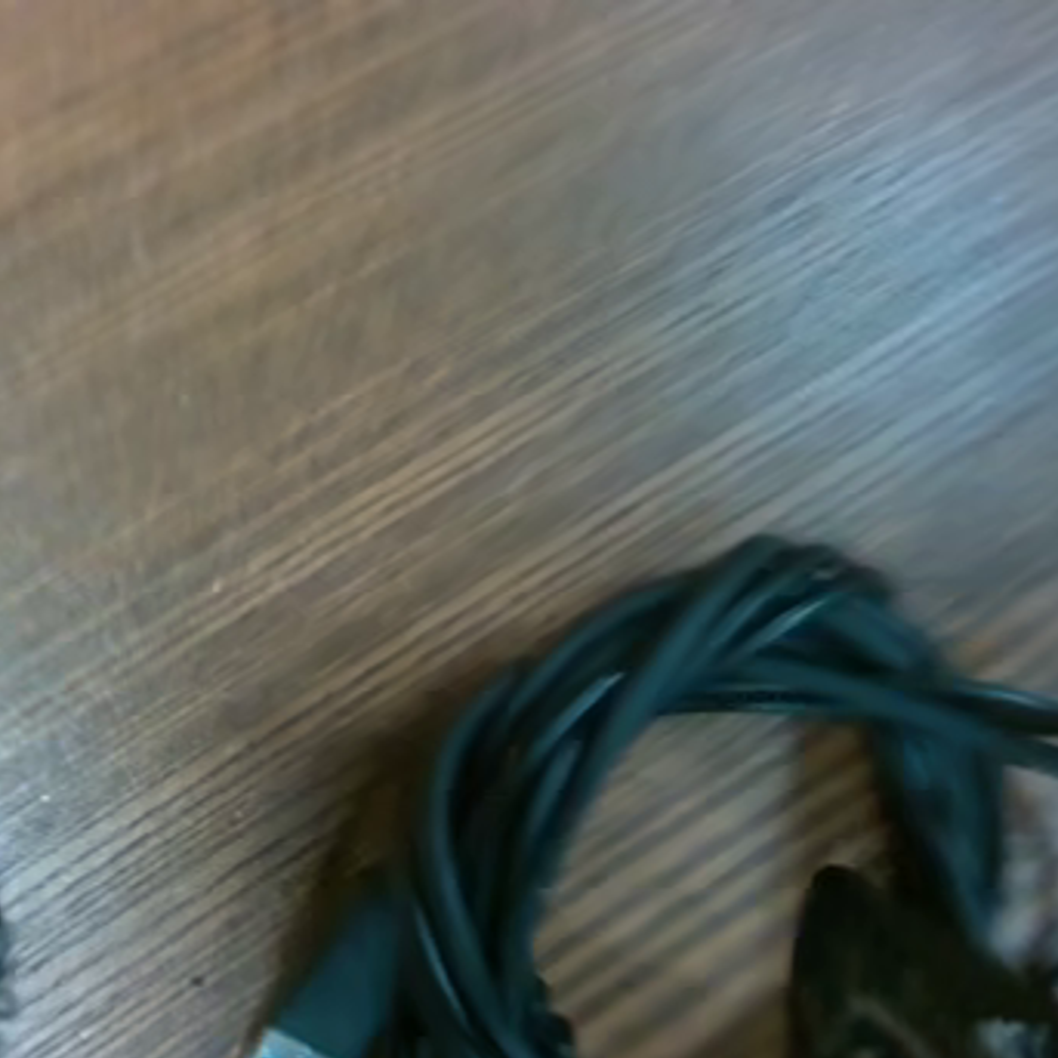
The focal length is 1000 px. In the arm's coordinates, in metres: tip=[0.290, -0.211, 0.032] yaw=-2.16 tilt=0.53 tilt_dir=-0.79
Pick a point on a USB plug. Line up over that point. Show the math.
USB plug: at (303, 1053)
Going straight down, the gripper lands at: (368, 815)
Offset right in the image: about -0.009 m
Offset up in the image: about -0.030 m
Image right, in the arm's axes = (cos(yaw), sin(yaw)) = (cos(-2.16), sin(-2.16)) = (-0.556, -0.831)
Image up, in the arm's axes = (-sin(yaw), cos(yaw)) = (0.831, -0.556)
Move = offset right * image right + offset up * image up = -0.009 * (-0.556, -0.831) + (-0.030) * (0.831, -0.556) = (-0.020, 0.024) m
Goal = tip + move = (0.290, -0.211) + (-0.020, 0.024) = (0.270, -0.187) m
Length of the move = sqrt((-0.020)^2 + 0.024^2) = 0.031 m
Lined up before the move (within 0.02 m)? 0.031 >= 0.02, so no
